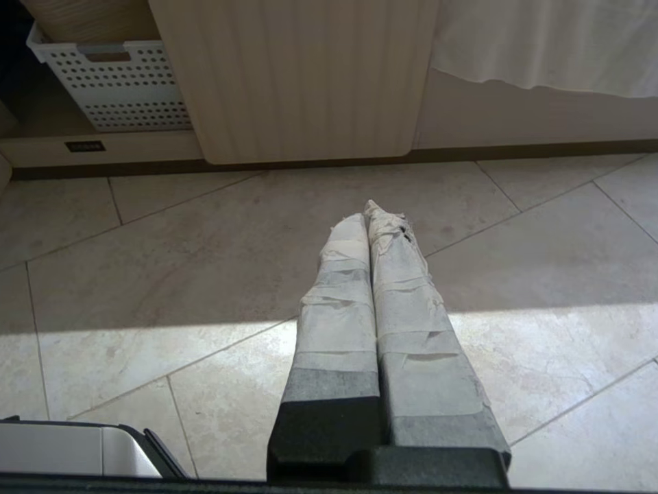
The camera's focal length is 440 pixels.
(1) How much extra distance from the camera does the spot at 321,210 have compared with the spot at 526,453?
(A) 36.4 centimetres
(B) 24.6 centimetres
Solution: B
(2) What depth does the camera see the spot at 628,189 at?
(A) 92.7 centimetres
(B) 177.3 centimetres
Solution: A
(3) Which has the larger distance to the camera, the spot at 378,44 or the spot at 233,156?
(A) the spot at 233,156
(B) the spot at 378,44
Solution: A
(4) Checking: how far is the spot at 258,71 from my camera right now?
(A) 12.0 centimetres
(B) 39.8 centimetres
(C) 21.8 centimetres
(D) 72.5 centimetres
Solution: D
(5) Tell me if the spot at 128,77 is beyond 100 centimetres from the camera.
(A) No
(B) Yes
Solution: A
